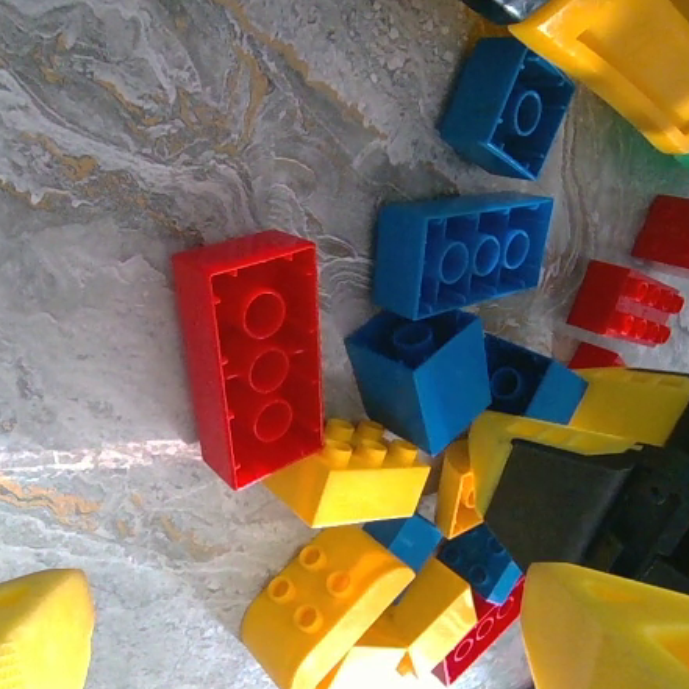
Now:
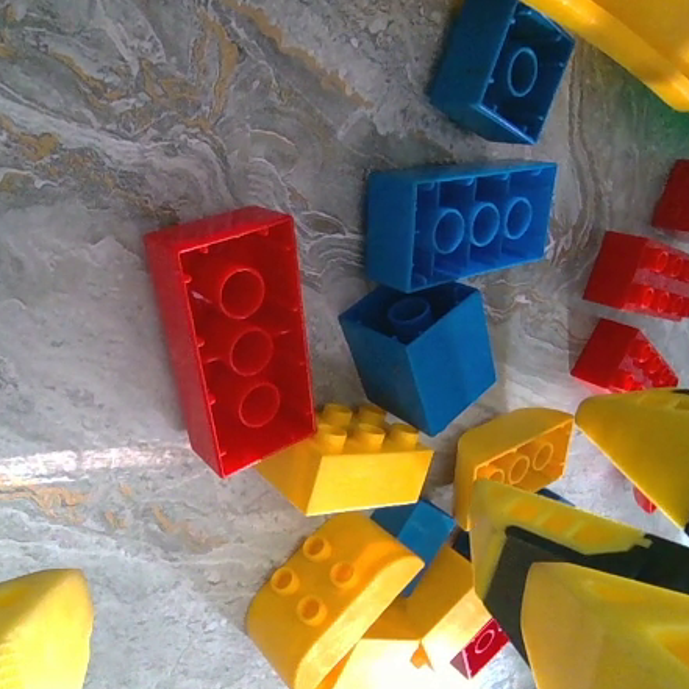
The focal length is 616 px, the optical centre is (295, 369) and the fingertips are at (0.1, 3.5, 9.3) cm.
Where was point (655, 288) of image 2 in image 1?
[634, 316]
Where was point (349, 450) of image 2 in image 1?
[354, 465]
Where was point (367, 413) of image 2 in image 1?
[367, 429]
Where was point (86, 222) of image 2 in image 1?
[118, 241]
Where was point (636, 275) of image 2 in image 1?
[618, 303]
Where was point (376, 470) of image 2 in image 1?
[378, 485]
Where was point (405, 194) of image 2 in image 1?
[415, 226]
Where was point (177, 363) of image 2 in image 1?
[194, 378]
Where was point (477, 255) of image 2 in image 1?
[477, 284]
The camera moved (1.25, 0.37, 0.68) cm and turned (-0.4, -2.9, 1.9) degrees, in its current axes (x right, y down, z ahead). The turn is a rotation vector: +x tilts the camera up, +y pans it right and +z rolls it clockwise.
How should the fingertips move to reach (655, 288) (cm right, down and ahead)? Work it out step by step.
Match in image 1: (634, 316)
Lens distortion: small
With the camera's turn undone = (634, 316) rotated by (0.4, 2.9, -1.9) degrees = (674, 298)
Disparity in x = 674 - 655 = 19 px
Pixels from centre = 674 - 295 = 379 px
Depth = (focal length × move right - pixels from centre × move ahead) / disparity = (616 × 1.25 - 379 × 0.68) / 19 = (770 - 257.72) / 19 = 512.28 / 19 = 27.0 cm
Right of the camera ≈ 16.0 cm
Down from the camera ≈ -3.6 cm
From the fingertips = (right, down, depth) - fingertips = (16.0, -3.6, 27.0) - (0.1, 3.5, 9.3) = (15.9, -7.1, 17.7) cm
Between the fingers? no
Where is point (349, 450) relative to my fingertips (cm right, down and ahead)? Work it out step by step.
Match in image 1: (354, 465)
Lens distortion: small
With the camera's turn undone = (354, 465) rotated by (0.4, 2.9, -1.9) degrees = (389, 459)
Disparity in x = 389 - 349 = 40 px
Pixels from centre = 389 - 295 = 94 px
Depth = (focal length × move right - pixels from centre × move ahead) / disparity = (616 × 1.25 - 94 × 0.68) / 40 = (770 - 63.92) / 40 = 706.08 / 40 = 17.7 cm
Right of the camera = (x - centre x) × depth / focal length = (349 - 295) × 17.7 / 616 = 1.6 cm
Down from the camera = (y - centre y) × depth / focal length = (450 - 369) × 17.7 / 616 = 2.3 cm
From the fingertips = (right, down, depth) - fingertips = (1.6, 2.3, 17.7) - (0.1, 3.5, 9.3) = (1.5, -1.2, 8.4) cm
Between the fingers? no
